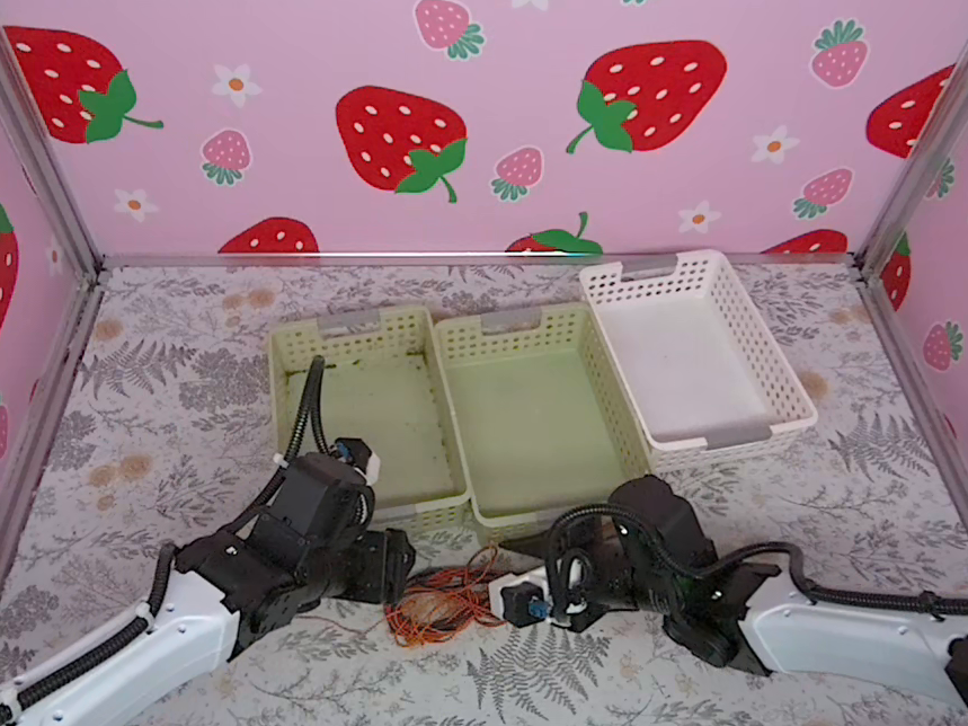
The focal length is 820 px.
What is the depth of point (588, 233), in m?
1.242
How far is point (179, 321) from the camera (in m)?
1.164
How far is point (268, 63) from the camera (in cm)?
103.2
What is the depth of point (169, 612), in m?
0.549
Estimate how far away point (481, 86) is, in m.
1.047
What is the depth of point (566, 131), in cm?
110.5
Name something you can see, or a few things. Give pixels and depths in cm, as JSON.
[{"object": "white perforated basket", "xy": [686, 360], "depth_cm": 112.8}]
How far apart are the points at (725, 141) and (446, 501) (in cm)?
62.9
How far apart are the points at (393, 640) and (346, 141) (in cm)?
64.4
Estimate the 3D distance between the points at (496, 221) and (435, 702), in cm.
67.4
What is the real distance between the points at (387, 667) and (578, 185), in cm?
69.2
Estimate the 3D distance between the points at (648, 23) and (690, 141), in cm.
19.5
